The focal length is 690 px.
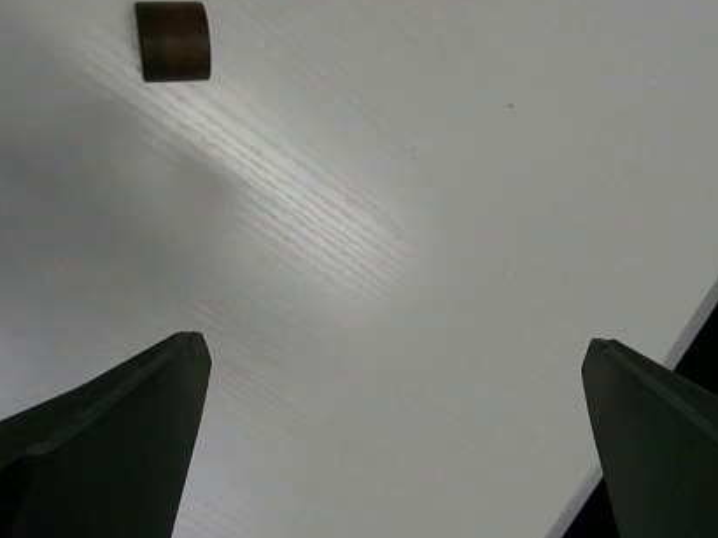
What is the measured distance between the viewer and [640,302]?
436 mm

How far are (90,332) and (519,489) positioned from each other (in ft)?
0.901

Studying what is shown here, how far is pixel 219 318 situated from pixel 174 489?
8.80 inches

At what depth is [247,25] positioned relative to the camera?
0.325m

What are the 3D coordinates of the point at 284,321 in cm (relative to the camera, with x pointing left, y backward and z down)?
(3.8, -36.2, 2.7)

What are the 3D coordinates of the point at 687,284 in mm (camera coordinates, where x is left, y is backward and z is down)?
(-219, -446, 11)

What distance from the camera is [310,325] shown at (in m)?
0.367

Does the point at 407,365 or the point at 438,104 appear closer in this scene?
the point at 438,104

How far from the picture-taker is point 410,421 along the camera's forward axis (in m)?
0.399

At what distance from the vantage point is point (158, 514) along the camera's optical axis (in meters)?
0.122

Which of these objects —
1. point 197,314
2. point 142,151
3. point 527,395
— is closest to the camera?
point 142,151

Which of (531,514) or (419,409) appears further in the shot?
(531,514)

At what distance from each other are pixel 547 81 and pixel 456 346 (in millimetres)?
160

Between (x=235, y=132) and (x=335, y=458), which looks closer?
(x=235, y=132)

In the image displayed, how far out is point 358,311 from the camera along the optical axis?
14.73 inches

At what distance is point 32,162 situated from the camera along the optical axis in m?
0.310

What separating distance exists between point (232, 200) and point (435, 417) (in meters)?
0.173

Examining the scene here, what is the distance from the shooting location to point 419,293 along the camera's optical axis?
383mm

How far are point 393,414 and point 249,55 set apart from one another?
0.209m

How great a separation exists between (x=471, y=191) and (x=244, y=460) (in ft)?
0.622

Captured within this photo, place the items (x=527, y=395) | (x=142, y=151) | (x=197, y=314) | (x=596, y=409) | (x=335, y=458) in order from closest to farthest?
1. (x=596, y=409)
2. (x=142, y=151)
3. (x=197, y=314)
4. (x=335, y=458)
5. (x=527, y=395)

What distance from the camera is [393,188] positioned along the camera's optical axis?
36.5cm

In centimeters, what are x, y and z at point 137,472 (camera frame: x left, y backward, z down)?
(3.5, -11.2, 3.2)
